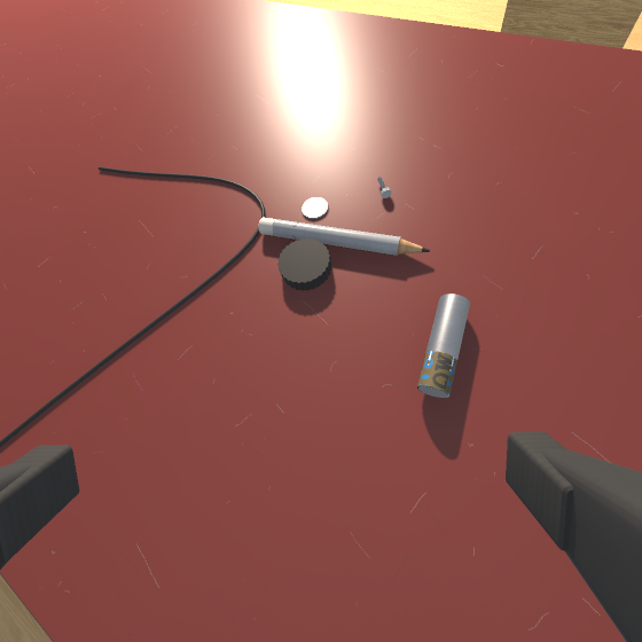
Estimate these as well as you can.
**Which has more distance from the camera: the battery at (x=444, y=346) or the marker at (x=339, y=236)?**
the marker

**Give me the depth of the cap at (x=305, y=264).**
about 12 in

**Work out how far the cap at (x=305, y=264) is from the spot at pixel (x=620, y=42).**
about 67 in

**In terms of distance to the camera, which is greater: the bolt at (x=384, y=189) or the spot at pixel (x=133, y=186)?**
the spot at pixel (x=133, y=186)

